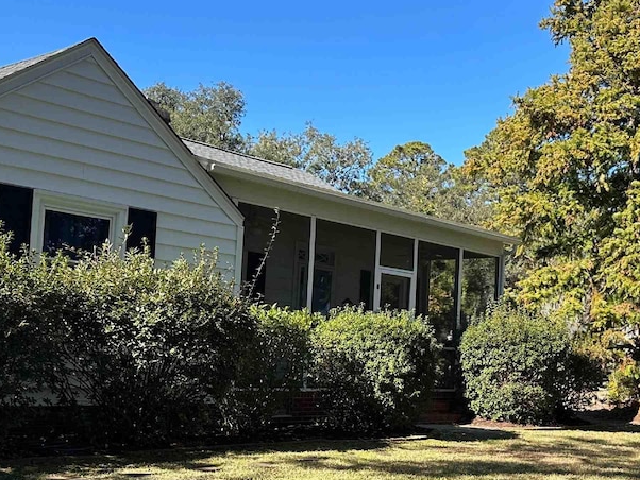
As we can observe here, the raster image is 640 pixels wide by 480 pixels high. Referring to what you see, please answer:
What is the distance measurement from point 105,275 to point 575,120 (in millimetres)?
9849

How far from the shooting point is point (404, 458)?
8.66 meters

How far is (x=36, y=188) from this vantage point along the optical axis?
9.30m

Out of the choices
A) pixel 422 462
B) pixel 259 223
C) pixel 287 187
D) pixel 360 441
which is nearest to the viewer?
pixel 422 462

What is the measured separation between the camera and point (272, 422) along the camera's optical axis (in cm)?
1021

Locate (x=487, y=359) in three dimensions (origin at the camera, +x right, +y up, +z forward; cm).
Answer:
(253, -180, 1290)

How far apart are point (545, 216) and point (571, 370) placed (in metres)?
3.20

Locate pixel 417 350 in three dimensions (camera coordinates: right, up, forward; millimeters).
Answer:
(1196, -1358, 10493)

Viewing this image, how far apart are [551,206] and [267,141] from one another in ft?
85.2

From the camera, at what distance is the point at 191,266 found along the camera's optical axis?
34.2 ft

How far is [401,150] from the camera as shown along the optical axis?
39.7 meters

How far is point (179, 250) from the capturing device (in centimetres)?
1084

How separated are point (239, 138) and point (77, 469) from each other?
110 feet

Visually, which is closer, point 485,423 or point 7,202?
point 7,202

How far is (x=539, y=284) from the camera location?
15.0 meters

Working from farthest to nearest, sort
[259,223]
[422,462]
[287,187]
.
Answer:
[259,223], [287,187], [422,462]

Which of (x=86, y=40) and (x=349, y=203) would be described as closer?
(x=86, y=40)

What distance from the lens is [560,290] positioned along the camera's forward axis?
587 inches

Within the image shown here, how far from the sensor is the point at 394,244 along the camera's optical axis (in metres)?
18.4

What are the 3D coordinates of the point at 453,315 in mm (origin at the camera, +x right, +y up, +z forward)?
(2758, -1562, 17587)

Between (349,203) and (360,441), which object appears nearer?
(360,441)

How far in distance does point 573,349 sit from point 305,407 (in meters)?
4.90

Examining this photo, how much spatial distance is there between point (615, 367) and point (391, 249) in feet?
18.3
